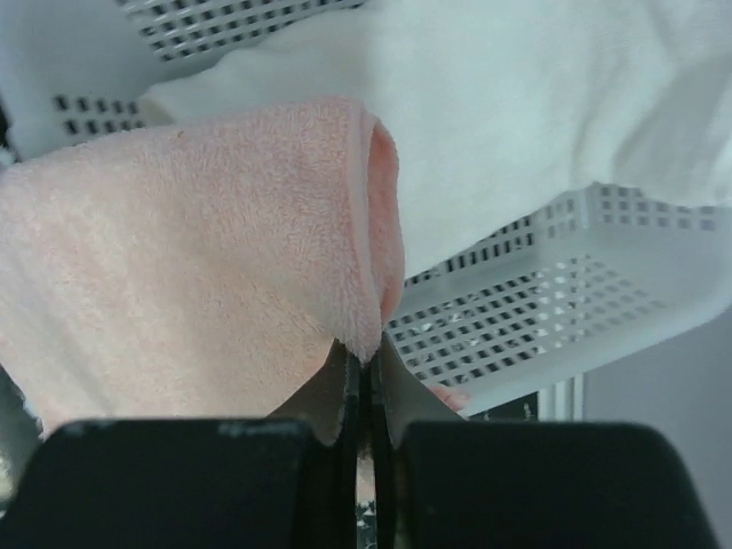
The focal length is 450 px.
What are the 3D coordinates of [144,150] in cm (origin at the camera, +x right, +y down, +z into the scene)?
(-7.1, -4.0, 13.9)

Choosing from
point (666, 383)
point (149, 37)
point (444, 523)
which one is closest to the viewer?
point (444, 523)

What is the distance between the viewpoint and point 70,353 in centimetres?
16.8

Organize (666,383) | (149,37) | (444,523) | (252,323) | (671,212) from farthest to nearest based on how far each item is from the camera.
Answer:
(666,383) → (671,212) → (149,37) → (252,323) → (444,523)

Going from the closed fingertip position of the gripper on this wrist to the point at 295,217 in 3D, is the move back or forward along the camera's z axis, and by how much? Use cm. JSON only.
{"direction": "back", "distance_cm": 2.4}

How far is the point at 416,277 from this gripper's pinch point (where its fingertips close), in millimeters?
181

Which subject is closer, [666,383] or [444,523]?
[444,523]

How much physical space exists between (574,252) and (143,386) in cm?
28.7

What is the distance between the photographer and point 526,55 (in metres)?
0.24

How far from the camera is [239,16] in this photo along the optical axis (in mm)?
251

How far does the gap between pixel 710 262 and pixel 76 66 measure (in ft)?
1.27

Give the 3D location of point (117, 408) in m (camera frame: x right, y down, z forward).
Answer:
(-0.098, 0.050, 0.172)

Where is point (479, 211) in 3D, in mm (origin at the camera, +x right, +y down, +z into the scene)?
(68, -43, 281)

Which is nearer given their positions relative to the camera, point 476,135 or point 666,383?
point 476,135

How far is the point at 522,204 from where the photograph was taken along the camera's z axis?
282 mm

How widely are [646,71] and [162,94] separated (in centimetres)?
26.0

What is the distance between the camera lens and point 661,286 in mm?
281

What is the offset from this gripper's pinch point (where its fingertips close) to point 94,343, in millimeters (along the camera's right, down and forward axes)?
(-101, 5, 16)

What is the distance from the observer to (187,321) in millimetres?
155

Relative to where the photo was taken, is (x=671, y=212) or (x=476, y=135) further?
(x=671, y=212)

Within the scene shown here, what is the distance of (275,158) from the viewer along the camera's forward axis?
0.13m

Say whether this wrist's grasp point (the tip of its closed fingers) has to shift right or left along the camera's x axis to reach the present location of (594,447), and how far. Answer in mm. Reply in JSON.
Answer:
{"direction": "right", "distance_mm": 18}

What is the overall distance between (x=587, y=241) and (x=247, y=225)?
10.78 inches

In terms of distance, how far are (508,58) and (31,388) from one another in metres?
0.28

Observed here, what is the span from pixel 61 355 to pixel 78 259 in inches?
1.66

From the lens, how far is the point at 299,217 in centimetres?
12.5

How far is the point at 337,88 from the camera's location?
9.80 inches
